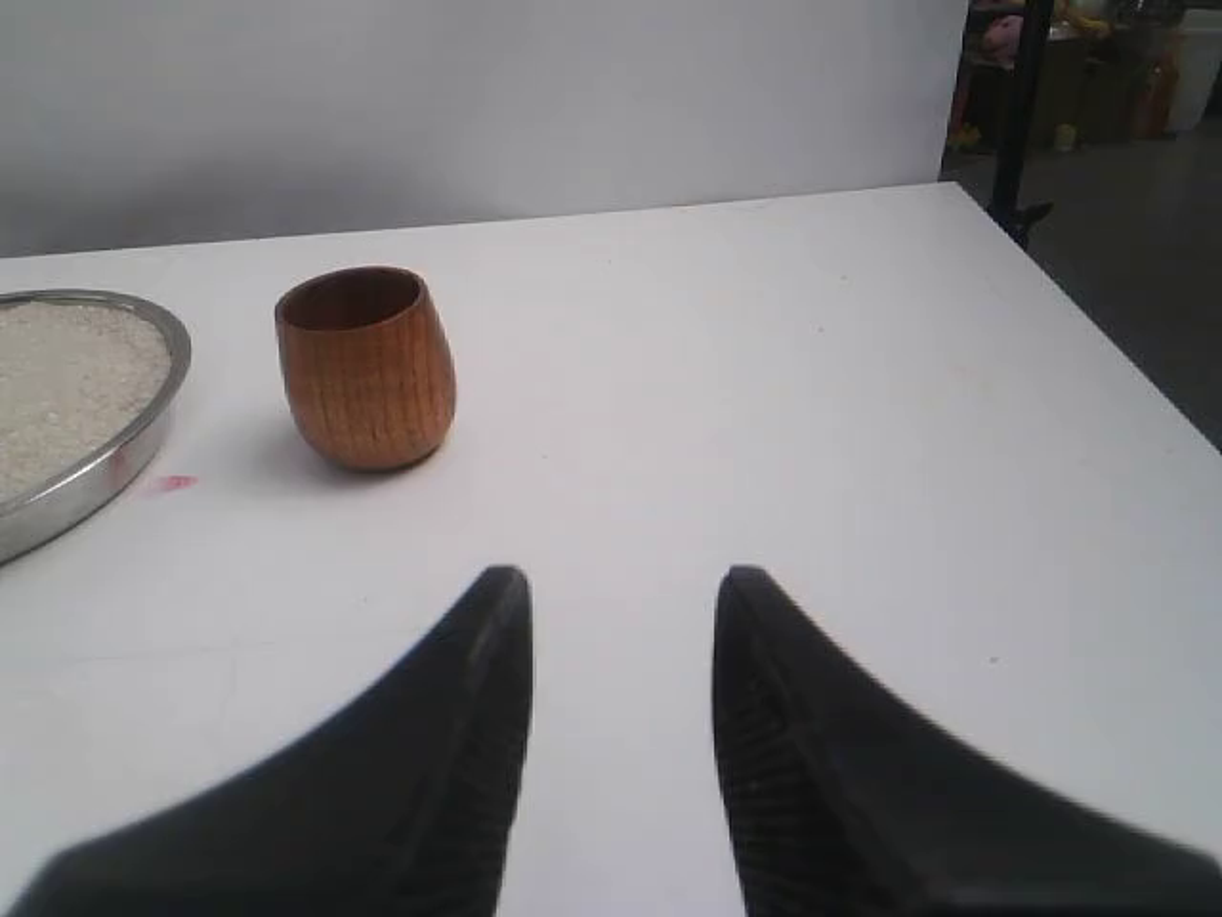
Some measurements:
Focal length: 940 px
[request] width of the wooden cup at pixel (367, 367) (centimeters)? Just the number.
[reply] 7.3
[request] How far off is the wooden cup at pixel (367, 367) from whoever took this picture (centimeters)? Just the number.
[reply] 39.7
